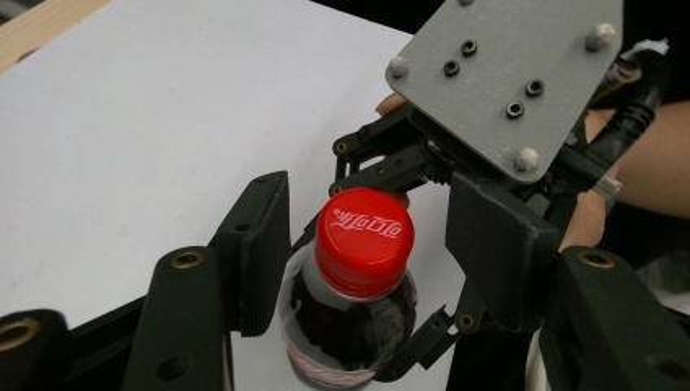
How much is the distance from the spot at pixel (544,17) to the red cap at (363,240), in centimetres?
It's about 8.5 centimetres.
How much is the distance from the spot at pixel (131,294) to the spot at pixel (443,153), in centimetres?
It's about 24.5 centimetres.
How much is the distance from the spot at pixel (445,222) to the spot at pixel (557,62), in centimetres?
It's about 24.1 centimetres.
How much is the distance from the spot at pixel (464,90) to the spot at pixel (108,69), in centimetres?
It's about 41.0 centimetres.
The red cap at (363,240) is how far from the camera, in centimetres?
It's about 10.9 centimetres away.
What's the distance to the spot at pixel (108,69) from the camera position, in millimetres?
Approximately 377 millimetres.
